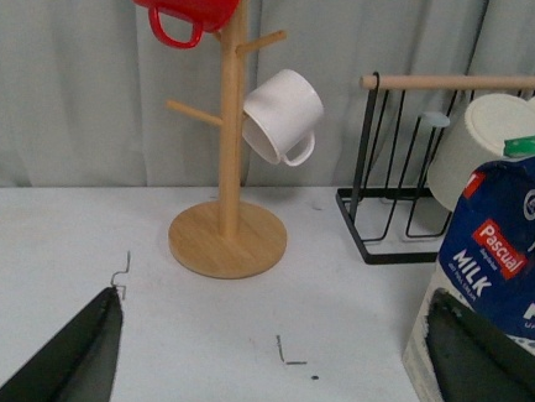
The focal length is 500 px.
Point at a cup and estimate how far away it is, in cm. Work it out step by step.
Position in the image: (284, 109)
Endpoints: (254, 150), (314, 90)
Apparent size = sqrt((314 - 254)^2 + (150 - 90)^2) = 85 px
Actual size: about 8.6 cm
Depth = focal length * actual size / apparent size = 500 * 8.6 / 85 = 50.6 cm
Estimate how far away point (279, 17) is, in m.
0.492
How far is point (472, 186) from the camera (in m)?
0.324
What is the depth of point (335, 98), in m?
0.554
